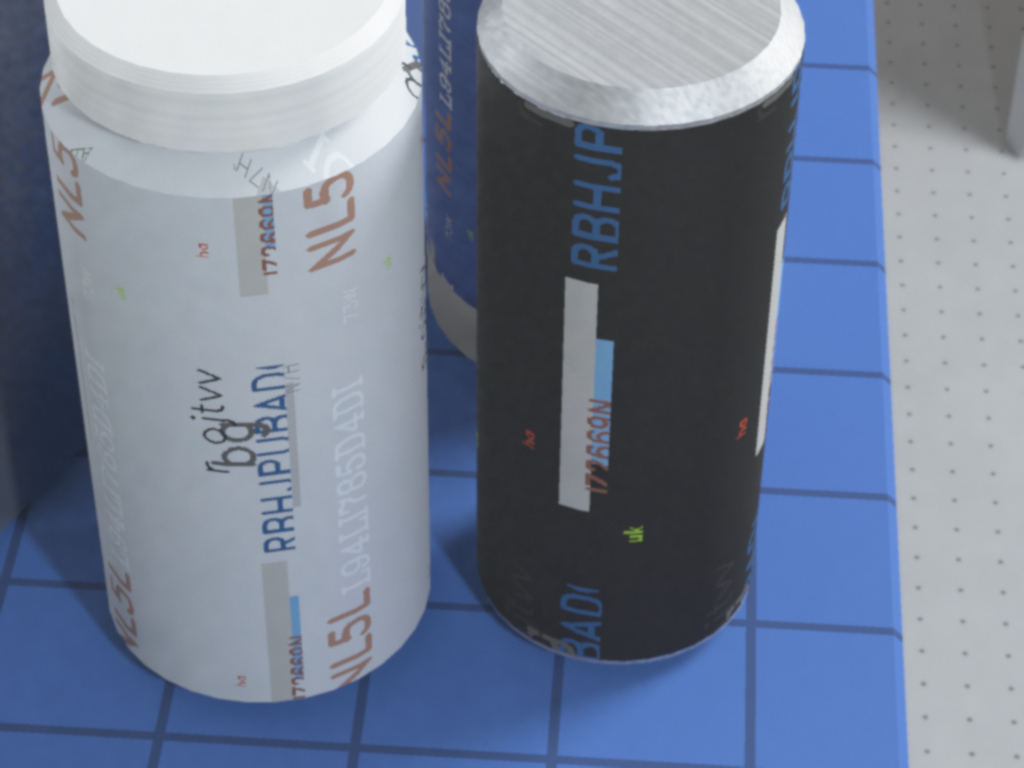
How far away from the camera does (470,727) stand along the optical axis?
50.6 cm

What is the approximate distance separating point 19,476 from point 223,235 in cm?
12.8

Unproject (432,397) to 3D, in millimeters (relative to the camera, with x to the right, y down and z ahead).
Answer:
(-16, 3, 570)

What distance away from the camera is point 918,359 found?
4.881 feet

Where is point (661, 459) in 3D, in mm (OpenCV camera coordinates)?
(26, 13, 476)

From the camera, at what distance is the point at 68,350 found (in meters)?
0.537

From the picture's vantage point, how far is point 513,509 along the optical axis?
0.496 m

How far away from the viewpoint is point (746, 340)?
0.468 m

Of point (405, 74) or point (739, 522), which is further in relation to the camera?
point (739, 522)

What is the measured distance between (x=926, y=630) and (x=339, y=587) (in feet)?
2.927

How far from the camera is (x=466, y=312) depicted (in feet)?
1.874

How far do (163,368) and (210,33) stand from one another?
0.060 m

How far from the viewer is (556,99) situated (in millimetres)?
429

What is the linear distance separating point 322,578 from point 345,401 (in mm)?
40

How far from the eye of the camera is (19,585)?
1.741ft

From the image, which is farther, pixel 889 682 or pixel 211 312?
pixel 889 682

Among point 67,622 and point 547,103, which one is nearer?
point 547,103

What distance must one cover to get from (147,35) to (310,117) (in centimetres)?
2.8

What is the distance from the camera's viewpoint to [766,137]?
0.439m

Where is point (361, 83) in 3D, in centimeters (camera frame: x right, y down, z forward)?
(-2.3, -4.6, 42.3)

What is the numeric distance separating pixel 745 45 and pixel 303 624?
5.24 inches
